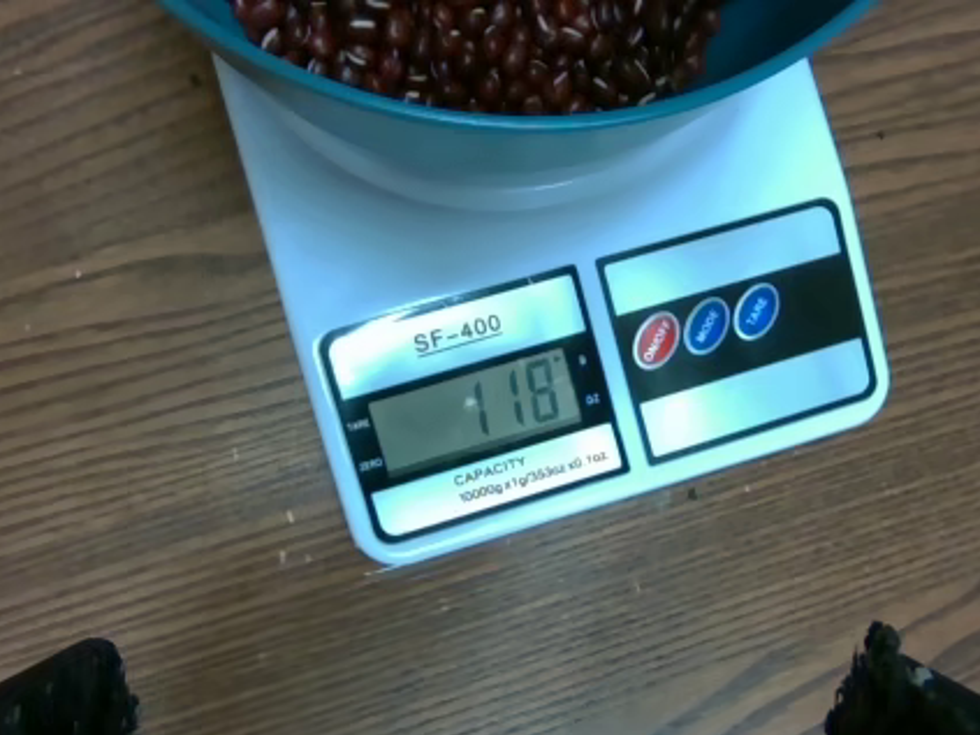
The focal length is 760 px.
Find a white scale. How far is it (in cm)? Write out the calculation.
Location: (573, 348)
Edge pixels: (287, 322), (840, 166)
Span in pixels = √((840 - 287)² + (322 - 166)²) = 575 px
True span ≈ 15.2 cm
Depth = focal length × true span / span in pixels = 760 × 15.2 / 575 = 20.1 cm
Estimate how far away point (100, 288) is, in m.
0.205
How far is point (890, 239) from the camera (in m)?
0.226
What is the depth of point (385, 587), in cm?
20.7
